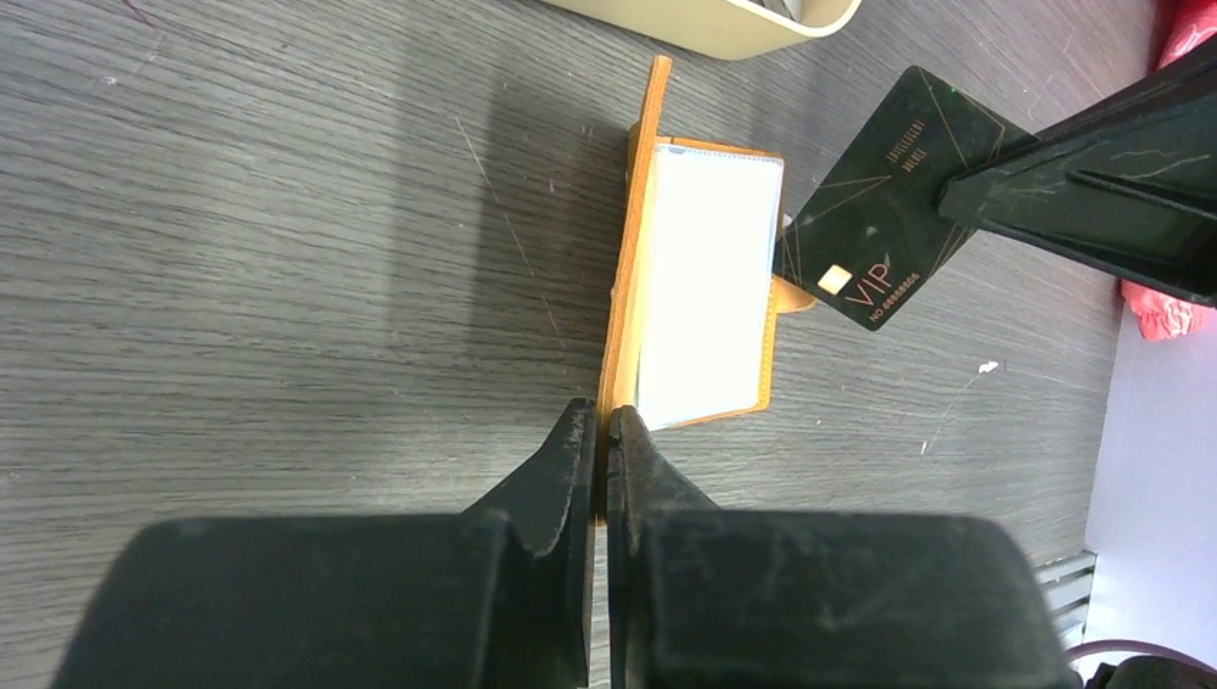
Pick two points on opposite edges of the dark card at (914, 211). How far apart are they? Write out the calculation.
Actual size ≈ 5.2 cm
Opposite edges: (842, 157), (960, 246)
Size in pixels = √((960 - 842)² + (246 - 157)²) = 148 px
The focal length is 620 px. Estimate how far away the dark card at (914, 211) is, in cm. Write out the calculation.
Depth = focal length · actual size / size in pixels = 620 · 5.2 / 148 = 21.8 cm
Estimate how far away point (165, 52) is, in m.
0.132
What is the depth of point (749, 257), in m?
0.223
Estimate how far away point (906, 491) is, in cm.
35.4
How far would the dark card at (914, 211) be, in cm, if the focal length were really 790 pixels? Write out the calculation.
Depth = focal length · actual size / size in pixels = 790 · 5.2 / 148 = 27.8 cm
